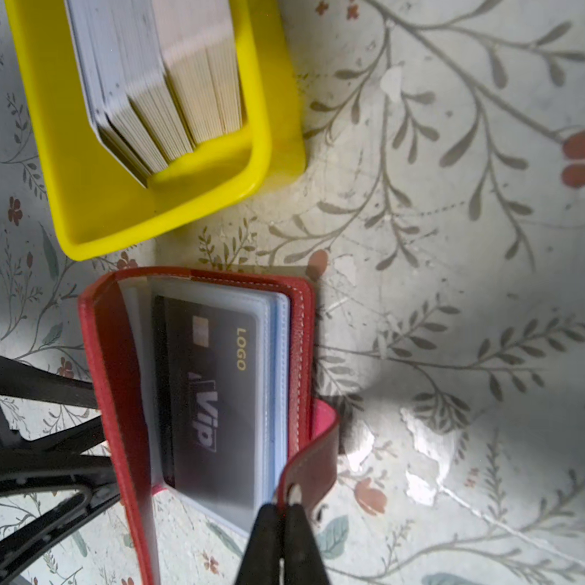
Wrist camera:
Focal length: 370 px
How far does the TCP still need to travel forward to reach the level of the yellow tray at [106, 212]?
About 3.3 inches
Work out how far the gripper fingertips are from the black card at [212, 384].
About 2.3 inches
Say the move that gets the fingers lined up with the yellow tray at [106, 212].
Left by 2.6 inches and up by 2.2 inches
